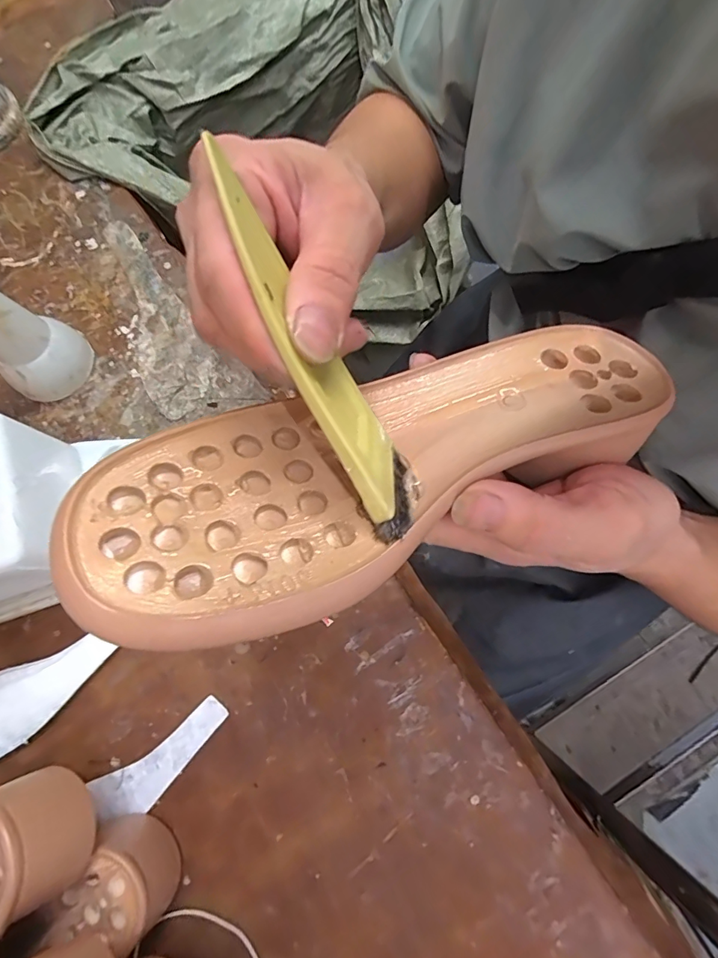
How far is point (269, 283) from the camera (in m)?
0.155
